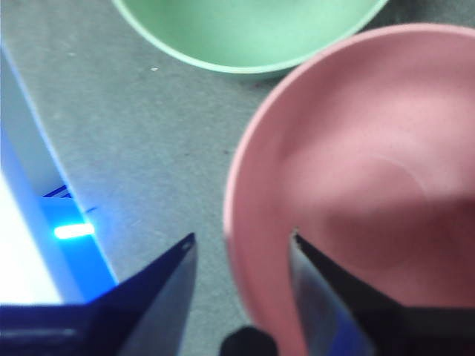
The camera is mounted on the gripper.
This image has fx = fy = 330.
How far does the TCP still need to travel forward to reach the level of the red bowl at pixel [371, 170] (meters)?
The red bowl at pixel [371, 170]: 0.072 meters.
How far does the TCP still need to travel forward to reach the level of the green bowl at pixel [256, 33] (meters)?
The green bowl at pixel [256, 33]: 0.111 meters.
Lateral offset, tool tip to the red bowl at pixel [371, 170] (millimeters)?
Estimate: 77 millimeters right.
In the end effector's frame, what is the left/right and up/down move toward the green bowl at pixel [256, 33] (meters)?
Move 0.008 meters right and 0.080 meters up.
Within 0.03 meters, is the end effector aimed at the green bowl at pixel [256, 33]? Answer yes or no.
no
